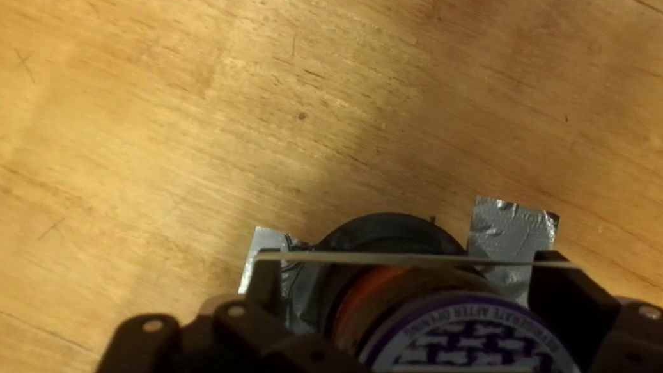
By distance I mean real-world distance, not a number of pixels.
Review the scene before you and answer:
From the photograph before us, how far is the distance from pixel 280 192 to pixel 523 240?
0.140 meters

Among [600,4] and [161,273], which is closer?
[161,273]

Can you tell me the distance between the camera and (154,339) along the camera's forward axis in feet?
0.330

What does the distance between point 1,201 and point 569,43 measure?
0.325 m

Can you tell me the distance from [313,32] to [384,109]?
5.7 centimetres

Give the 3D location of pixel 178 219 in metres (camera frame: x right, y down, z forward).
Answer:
(-0.084, 0.018, 0.254)

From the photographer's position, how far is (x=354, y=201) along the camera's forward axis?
0.262m

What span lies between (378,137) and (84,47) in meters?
0.167

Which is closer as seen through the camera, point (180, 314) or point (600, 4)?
point (180, 314)

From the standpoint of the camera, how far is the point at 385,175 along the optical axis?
0.263m

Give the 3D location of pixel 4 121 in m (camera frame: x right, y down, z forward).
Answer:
(-0.176, -0.035, 0.248)

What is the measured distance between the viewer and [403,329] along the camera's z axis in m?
0.130

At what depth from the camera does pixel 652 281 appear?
275 millimetres

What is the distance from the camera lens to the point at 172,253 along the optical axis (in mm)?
254

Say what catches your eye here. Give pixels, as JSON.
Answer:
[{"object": "rubber band", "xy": [379, 258]}]

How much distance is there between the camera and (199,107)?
25.6 centimetres

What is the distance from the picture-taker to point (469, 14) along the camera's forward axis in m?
0.268
